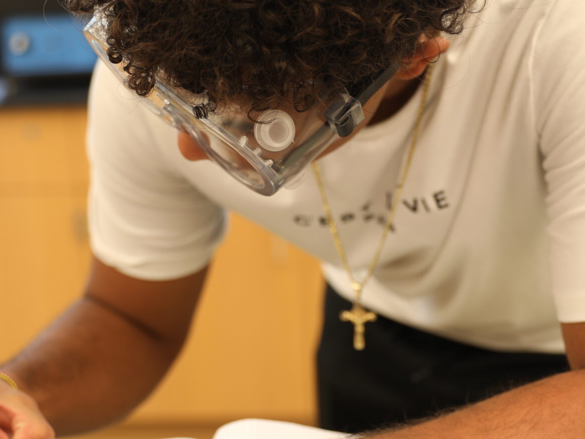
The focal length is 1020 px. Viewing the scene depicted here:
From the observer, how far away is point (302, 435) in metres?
0.92

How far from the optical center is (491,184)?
3.45 ft

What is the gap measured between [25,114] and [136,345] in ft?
4.93

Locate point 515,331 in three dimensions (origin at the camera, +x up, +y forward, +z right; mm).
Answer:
(-133, 1198, 263)

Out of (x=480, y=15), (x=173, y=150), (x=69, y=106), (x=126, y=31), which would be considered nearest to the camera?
(x=126, y=31)

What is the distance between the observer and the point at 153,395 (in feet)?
9.03

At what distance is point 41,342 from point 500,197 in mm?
542

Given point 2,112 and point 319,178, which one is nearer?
point 319,178

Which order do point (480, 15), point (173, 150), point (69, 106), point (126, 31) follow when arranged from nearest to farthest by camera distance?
point (126, 31), point (480, 15), point (173, 150), point (69, 106)

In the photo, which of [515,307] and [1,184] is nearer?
[515,307]

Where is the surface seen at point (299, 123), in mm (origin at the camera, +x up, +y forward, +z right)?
(76, 813, 6)

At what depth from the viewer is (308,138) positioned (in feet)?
2.71

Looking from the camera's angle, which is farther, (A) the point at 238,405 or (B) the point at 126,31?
(A) the point at 238,405

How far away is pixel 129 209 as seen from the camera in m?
1.24

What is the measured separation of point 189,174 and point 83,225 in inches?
61.9

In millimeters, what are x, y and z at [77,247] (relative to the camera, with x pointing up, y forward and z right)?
(-73, 2700, -563)

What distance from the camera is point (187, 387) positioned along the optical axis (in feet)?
9.08

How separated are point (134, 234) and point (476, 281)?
41cm

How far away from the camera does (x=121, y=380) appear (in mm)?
1215

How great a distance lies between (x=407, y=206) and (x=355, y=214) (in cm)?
7

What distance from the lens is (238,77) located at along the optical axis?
2.49 feet

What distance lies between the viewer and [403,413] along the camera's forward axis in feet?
4.23
